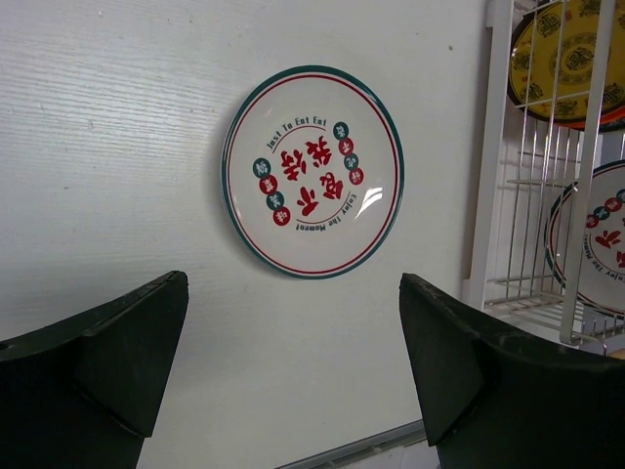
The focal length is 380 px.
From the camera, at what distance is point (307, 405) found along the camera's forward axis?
0.419 m

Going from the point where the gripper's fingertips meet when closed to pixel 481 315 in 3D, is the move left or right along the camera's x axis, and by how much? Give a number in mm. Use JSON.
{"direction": "right", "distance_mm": 51}

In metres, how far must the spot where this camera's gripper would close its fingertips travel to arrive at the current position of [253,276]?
0.226

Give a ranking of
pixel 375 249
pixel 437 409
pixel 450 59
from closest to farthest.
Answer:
1. pixel 437 409
2. pixel 375 249
3. pixel 450 59

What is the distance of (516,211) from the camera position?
0.536 metres

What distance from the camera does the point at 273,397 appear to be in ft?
1.305

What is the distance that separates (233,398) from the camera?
1.234ft

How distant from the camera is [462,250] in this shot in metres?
0.507

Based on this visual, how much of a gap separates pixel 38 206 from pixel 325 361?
30.6cm

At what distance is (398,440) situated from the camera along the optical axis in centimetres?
49.0

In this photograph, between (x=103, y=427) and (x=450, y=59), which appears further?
(x=450, y=59)

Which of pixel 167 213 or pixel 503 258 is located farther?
pixel 503 258

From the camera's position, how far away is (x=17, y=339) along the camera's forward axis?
3.14 inches

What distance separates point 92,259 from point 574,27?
1.760 feet

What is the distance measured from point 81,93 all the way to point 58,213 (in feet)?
0.302

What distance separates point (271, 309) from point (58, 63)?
269 millimetres

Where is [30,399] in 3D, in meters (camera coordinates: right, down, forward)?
(-0.048, 0.028, 0.066)

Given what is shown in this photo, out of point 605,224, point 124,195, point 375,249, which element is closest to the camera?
point 124,195

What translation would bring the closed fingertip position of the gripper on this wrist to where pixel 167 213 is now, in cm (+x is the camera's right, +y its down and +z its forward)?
(-11.2, -3.8, 17.6)

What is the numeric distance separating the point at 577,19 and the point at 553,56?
39mm

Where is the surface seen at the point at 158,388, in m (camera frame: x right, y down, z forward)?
(-0.047, 0.048, 0.123)

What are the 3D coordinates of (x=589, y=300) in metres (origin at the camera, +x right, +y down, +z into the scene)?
(0.374, 0.082, 0.499)

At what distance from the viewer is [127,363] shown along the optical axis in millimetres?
101

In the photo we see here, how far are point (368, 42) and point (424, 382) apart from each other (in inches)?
14.83

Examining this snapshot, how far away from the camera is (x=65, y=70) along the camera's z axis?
0.279 m

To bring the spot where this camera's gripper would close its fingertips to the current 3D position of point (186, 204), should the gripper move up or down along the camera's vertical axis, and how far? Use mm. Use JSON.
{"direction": "up", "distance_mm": 46}
